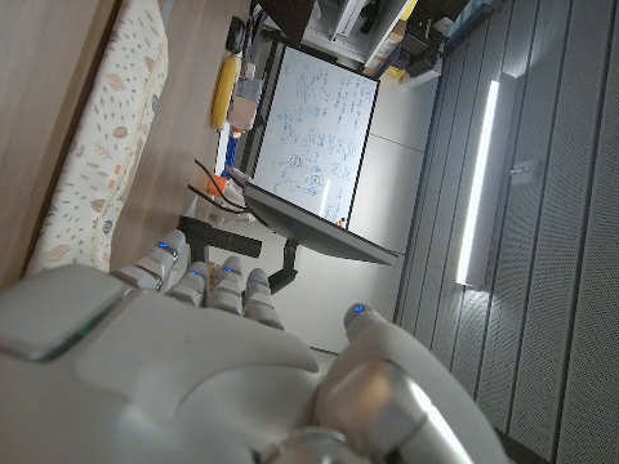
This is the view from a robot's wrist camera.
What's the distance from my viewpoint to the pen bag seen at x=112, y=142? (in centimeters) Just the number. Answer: 18.8
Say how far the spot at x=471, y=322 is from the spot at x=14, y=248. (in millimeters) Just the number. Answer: 2097
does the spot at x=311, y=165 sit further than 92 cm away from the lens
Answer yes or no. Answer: yes
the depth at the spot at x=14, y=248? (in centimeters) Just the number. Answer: 13.8
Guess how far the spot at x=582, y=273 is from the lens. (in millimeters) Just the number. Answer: 1386
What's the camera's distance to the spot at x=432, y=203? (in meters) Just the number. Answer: 2.457
